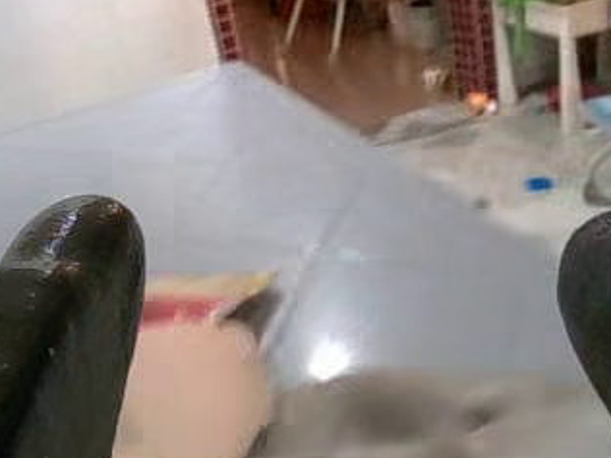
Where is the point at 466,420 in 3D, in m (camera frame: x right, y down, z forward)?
(0.056, 0.067, 0.279)

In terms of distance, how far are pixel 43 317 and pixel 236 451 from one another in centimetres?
21.0

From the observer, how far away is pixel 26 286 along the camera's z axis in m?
0.076

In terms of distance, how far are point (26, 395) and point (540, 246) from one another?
0.355m

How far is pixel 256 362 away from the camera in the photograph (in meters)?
0.311

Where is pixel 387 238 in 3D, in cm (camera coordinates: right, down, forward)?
(4.4, 0.5, 42.3)

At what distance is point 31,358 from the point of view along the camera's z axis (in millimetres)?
66

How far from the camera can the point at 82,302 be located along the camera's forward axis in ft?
0.251

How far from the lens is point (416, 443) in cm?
27.2

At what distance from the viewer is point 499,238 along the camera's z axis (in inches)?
15.84

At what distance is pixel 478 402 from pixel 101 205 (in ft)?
0.715

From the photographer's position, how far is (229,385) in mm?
290

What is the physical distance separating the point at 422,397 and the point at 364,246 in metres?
0.138

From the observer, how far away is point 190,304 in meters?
0.329

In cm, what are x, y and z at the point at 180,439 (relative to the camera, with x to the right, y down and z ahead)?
(-4.0, 6.8, 25.7)

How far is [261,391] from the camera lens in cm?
30.0
